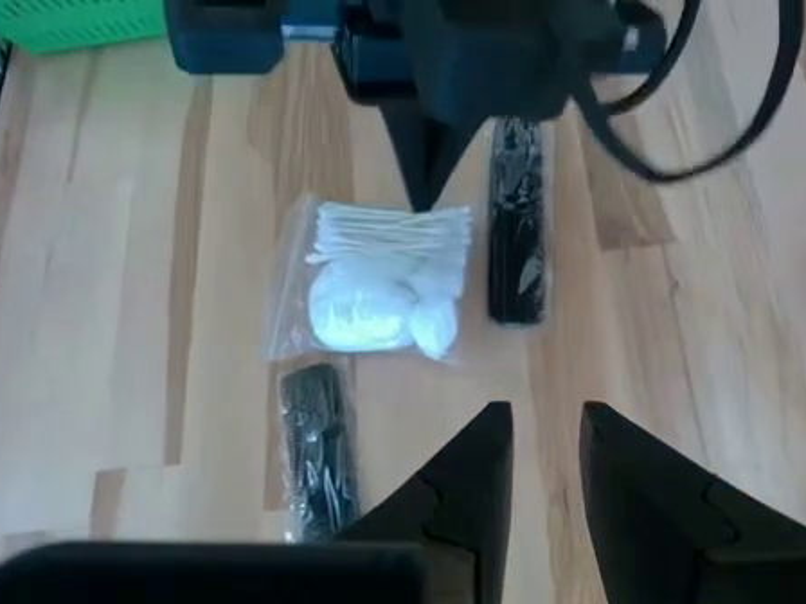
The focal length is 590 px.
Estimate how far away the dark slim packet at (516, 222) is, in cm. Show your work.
Real size ≈ 3.0 cm
Opposite edges: (488, 222), (544, 222)
Size in the image = 544 - 488 = 56 px
Depth = focal length · real size / size in the image = 590 · 3.0 / 56 = 31.6 cm
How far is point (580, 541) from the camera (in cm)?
26.2
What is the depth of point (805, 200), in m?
0.31
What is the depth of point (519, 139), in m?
0.33
